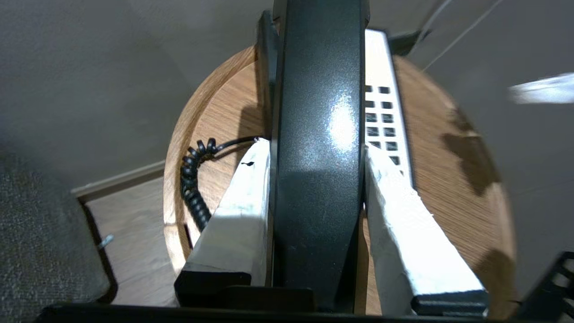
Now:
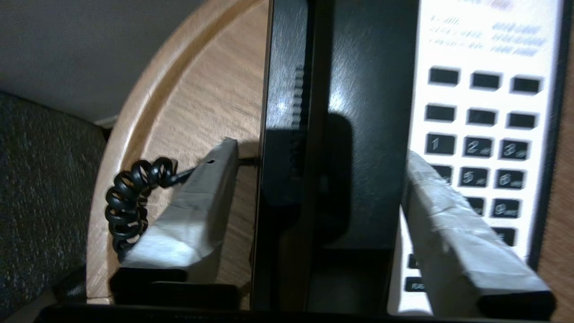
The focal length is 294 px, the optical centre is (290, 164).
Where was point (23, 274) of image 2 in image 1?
[44, 291]
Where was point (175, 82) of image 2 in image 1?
[206, 104]
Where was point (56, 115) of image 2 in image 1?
[52, 175]
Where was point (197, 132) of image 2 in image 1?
[221, 129]
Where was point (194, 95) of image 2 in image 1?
[218, 111]
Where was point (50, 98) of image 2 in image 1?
[48, 161]
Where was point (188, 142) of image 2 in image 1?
[216, 136]
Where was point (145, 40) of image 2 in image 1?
[145, 107]
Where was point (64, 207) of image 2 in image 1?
[64, 248]
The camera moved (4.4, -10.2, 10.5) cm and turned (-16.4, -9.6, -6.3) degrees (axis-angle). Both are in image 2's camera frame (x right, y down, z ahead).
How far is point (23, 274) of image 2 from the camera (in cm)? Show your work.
Same point in image 1: (44, 291)
Lens distortion: small
Without the rotation = (44, 291) rotated by (16.4, 9.6, 6.3) degrees = (124, 172)
Parallax in y = 172 - 274 = -102 px
Pixels from centre = 172 - 164 = 8 px
Depth = (focal length · move down - pixels from centre · move ahead) / parallax = (294 · (-10.2) - 8 · 10.5) / (-102) = (-2998.8 - 84) / (-102) = -3082.8 / (-102) = 30.2 cm
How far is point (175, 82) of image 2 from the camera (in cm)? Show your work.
Same point in image 1: (206, 104)
Lens distortion: small
Without the rotation = (206, 104) rotated by (16.4, 9.6, 6.3) degrees = (264, 5)
Parallax in x = 264 - 175 = 89 px
Pixels from centre = 264 - 290 = -26 px
Depth = (focal length · move right - pixels from centre · move ahead) / parallax = (294 · 4.4 - (-26) · 10.5) / 89 = (1293.6 - (-273)) / 89 = 1566.6 / 89 = 17.6 cm
